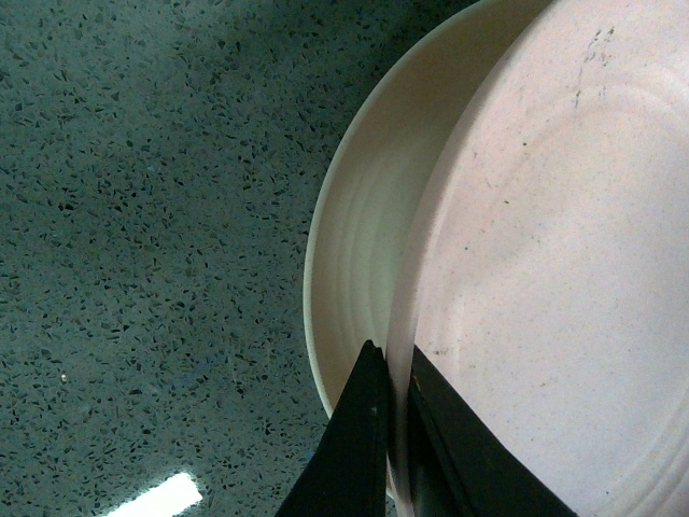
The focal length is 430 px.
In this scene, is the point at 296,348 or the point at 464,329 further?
the point at 296,348

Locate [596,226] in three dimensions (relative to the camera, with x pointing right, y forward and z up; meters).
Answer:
(0.080, 0.135, 0.012)

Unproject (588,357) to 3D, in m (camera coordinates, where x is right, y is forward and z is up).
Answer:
(0.082, 0.143, -0.031)

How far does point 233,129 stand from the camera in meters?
0.159

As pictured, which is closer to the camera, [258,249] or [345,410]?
[345,410]

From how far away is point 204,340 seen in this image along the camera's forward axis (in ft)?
0.542

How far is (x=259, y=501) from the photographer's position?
0.587 feet

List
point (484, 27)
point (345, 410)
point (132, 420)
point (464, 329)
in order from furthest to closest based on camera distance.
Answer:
1. point (132, 420)
2. point (484, 27)
3. point (464, 329)
4. point (345, 410)

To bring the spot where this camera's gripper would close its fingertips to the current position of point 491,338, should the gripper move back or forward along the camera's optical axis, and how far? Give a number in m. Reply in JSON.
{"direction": "forward", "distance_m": 0.022}

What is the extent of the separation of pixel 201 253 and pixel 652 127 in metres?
0.161

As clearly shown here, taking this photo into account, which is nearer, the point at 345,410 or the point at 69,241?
the point at 345,410

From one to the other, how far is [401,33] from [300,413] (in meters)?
0.158

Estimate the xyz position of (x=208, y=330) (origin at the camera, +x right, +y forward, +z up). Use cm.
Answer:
(-5.2, 16.5, -2.5)

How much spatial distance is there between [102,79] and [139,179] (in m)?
0.036

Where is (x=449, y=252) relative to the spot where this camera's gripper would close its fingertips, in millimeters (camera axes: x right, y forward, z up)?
(19, 11, 25)

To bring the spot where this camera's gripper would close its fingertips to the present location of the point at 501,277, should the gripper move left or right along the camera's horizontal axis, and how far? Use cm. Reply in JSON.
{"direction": "right", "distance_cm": 3.6}

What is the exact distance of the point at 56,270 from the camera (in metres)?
0.152

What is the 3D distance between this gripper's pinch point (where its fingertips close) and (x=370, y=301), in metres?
0.066

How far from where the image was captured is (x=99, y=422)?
0.160m

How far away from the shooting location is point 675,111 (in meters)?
0.140

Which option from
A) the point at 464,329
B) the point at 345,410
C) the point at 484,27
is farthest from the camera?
the point at 484,27

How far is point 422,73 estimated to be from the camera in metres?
0.140

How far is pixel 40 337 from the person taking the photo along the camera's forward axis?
153 mm

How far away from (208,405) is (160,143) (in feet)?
0.331

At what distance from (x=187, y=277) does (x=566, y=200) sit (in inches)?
5.20

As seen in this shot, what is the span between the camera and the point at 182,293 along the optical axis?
0.162 meters

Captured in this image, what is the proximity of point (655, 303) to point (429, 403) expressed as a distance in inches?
4.88
